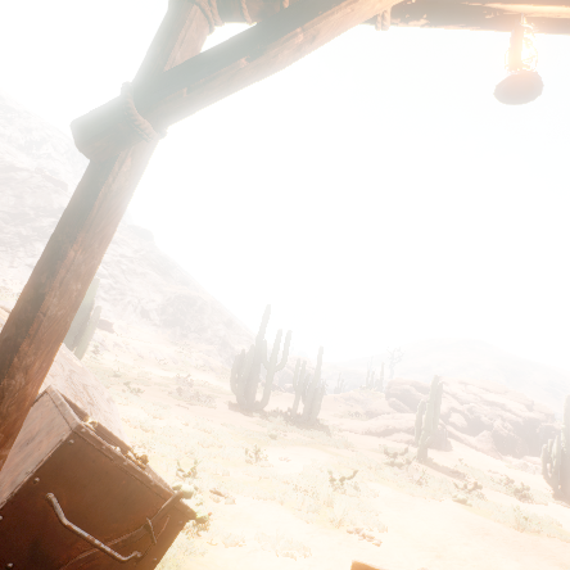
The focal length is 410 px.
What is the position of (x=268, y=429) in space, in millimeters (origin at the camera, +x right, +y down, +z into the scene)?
(-519, 4986, 14850)

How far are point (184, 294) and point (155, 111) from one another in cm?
5475

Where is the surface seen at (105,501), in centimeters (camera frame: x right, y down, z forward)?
(-106, 128, 262)

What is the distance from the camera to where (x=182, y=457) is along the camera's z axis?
997 cm

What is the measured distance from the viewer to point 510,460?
2438 centimetres

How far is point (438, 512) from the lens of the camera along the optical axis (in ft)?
33.0

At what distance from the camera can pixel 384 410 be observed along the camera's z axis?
2908cm

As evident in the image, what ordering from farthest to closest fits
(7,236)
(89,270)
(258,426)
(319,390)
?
(7,236) → (319,390) → (258,426) → (89,270)

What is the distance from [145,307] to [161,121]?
5050cm

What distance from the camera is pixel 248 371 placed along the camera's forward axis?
21.4 meters

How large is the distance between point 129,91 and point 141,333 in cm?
4583

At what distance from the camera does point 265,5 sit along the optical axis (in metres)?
2.53

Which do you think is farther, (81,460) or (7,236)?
(7,236)

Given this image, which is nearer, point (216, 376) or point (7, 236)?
point (216, 376)

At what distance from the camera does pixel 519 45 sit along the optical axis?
2.03 m

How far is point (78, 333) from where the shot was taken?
18614 mm

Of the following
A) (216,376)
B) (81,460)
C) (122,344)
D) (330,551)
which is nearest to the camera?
(81,460)

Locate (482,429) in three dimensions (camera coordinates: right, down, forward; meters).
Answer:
(12.95, 9.34, 27.11)

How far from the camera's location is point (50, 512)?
246 centimetres

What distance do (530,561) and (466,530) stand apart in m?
1.37

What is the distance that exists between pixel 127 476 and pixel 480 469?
2057cm

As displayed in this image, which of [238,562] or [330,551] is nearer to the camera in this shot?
[238,562]

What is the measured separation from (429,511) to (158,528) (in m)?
9.30
